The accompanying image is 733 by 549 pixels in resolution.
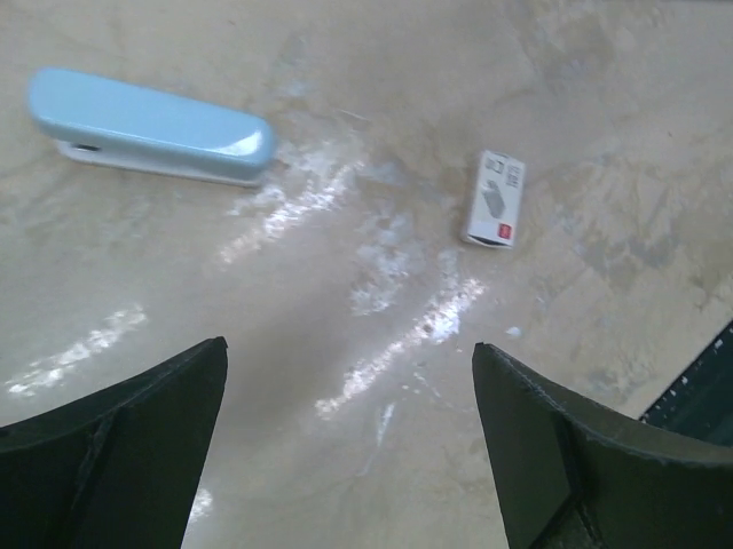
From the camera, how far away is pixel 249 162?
0.22m

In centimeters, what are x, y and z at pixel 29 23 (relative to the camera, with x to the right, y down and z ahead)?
(-17.8, -13.2, 22.9)

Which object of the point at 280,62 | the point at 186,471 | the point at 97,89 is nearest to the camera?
the point at 186,471

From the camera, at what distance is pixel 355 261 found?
0.871 feet

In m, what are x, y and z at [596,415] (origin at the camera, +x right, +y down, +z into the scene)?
(0.043, 0.027, 0.086)

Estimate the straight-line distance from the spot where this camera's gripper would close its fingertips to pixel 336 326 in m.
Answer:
0.11

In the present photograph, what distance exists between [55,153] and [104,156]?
1.04 inches

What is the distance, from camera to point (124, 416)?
85mm

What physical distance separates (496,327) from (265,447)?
0.16m

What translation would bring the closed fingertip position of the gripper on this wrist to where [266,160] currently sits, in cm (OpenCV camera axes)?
(-4.5, -8.3, 7.3)

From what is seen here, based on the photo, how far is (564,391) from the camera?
100 millimetres

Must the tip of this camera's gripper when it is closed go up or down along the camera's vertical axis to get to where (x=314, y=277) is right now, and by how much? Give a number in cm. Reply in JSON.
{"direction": "up", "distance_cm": 2.5}

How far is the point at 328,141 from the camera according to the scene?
10.48 inches

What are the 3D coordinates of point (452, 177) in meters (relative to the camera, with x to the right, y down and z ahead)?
(0.051, -0.064, 0.286)

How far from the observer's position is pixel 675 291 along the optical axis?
0.33 metres

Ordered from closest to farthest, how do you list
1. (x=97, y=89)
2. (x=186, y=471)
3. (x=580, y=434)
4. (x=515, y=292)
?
(x=580, y=434) < (x=186, y=471) < (x=97, y=89) < (x=515, y=292)

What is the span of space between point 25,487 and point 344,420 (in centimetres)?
20.6

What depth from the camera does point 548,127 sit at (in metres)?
0.31

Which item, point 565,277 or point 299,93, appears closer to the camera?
point 299,93

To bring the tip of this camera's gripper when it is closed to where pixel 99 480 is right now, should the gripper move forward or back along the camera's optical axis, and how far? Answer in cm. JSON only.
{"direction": "back", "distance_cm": 7.1}

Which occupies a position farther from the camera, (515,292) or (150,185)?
(515,292)

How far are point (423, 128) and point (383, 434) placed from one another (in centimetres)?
19.0

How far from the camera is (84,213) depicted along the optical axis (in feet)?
0.75

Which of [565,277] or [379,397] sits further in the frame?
[565,277]

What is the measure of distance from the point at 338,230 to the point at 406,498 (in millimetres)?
163

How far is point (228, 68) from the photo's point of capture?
0.834ft

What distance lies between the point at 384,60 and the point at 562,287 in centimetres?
18.9
